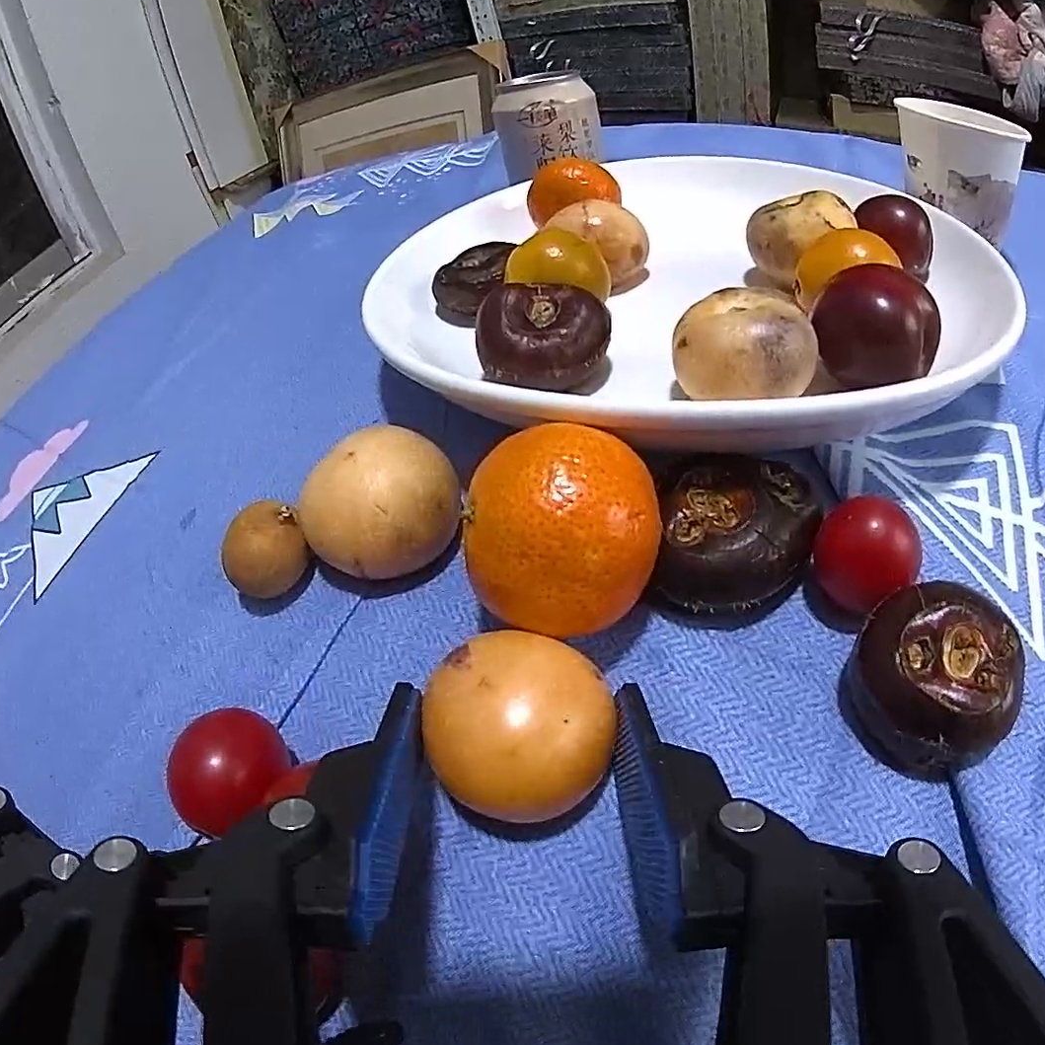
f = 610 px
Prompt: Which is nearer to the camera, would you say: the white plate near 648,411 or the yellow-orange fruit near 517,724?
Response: the yellow-orange fruit

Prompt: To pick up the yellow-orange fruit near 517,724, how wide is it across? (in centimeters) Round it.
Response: 4 cm

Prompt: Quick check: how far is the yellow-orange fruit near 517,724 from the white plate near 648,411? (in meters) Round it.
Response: 0.07 m

